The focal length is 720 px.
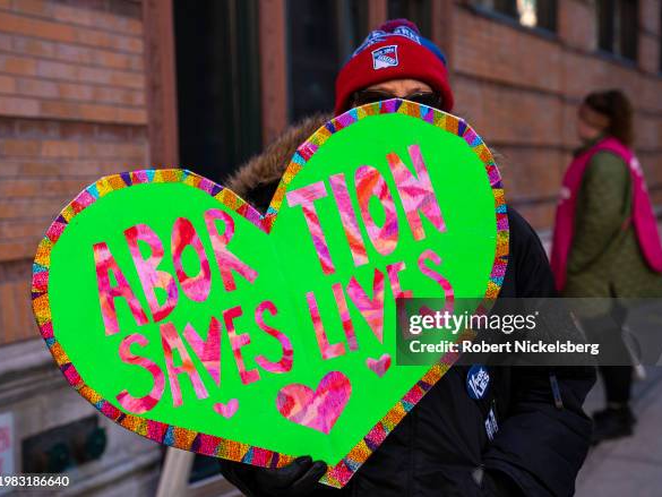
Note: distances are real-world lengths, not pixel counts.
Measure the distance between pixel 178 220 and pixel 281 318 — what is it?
28 centimetres

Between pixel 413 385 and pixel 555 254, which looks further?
pixel 555 254

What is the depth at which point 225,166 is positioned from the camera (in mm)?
4217

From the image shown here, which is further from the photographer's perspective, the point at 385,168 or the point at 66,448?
the point at 66,448

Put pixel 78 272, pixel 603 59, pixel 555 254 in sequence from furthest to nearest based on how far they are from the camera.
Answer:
pixel 603 59 > pixel 555 254 > pixel 78 272

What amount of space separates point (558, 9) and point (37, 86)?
6859 millimetres

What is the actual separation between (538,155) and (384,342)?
7028 mm

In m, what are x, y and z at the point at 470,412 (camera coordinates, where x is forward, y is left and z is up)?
(1.44, -0.28, -0.33)

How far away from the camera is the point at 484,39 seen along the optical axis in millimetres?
6772

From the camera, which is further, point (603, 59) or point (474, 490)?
point (603, 59)

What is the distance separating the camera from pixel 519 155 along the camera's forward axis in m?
7.61

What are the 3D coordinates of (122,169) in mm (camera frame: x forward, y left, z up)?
(3500, 1015, 386)

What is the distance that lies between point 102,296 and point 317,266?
0.42 meters

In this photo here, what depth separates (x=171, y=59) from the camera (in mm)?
3714

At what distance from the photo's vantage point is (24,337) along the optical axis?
3070 mm

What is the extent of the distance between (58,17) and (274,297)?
230cm

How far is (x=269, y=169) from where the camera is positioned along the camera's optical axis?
1.59m

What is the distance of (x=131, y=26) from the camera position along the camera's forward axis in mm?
3490

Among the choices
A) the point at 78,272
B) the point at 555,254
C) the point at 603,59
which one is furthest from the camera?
the point at 603,59

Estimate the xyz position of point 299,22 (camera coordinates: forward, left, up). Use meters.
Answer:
(4.76, 0.21, 1.50)

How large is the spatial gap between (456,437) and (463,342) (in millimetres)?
186

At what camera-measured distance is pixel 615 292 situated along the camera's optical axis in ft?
12.5

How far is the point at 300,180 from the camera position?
1455mm
